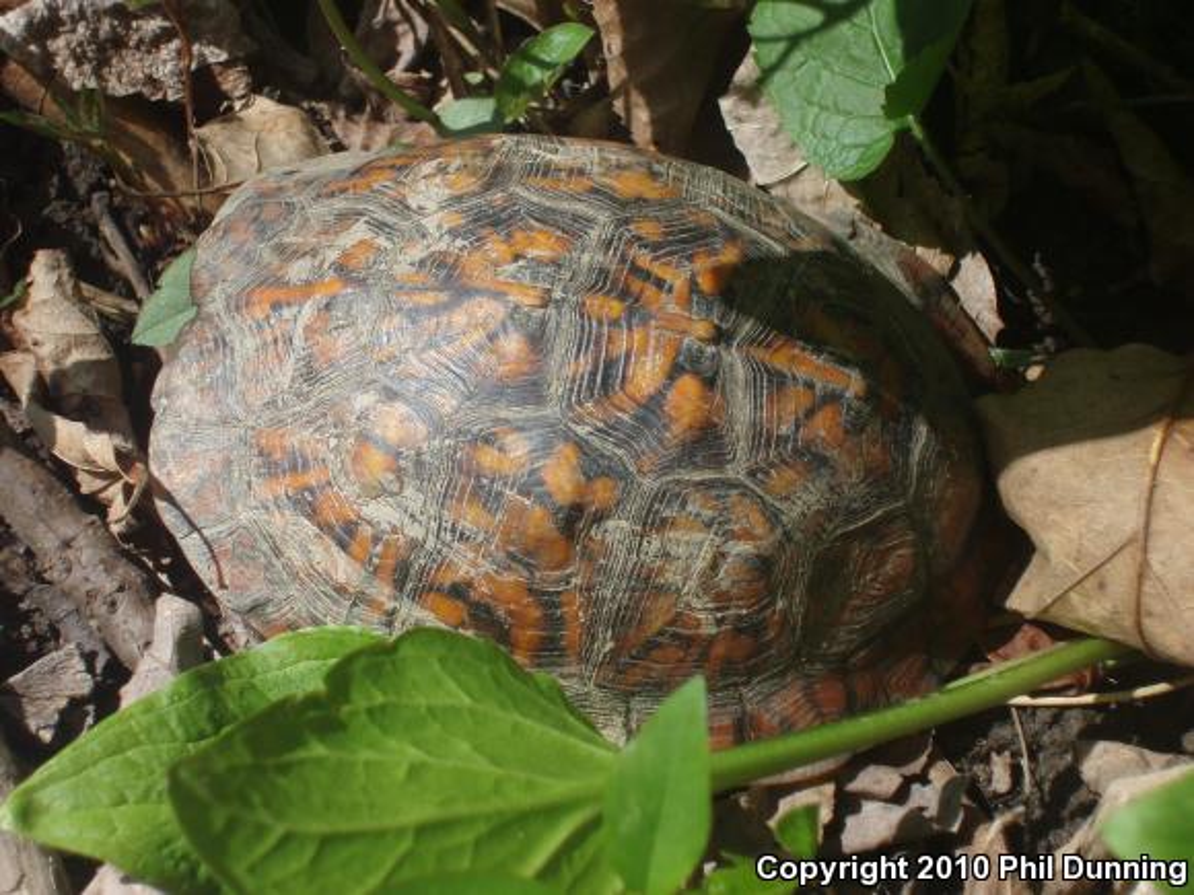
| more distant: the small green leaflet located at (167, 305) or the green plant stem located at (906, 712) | the small green leaflet |
